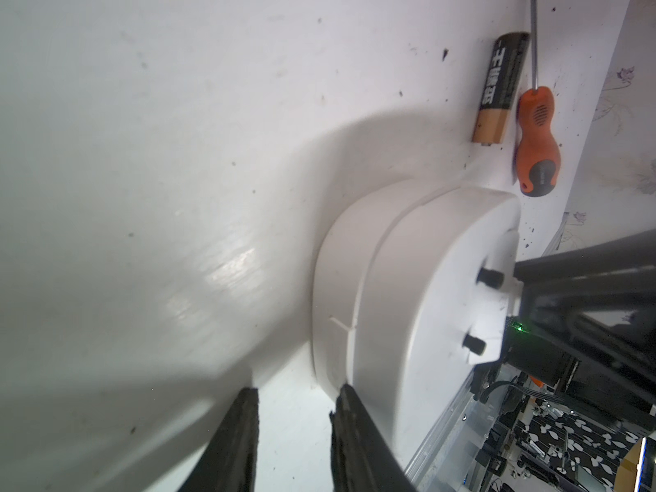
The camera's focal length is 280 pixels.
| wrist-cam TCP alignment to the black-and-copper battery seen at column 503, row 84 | right: 10.4 cm, up: 9.2 cm |
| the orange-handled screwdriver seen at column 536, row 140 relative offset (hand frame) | right: 17.0 cm, up: 6.1 cm, forward: 14.3 cm |
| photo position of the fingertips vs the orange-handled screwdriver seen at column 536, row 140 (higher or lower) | lower |
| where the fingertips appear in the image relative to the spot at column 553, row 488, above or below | above |
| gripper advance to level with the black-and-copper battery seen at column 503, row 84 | 9.6 cm |
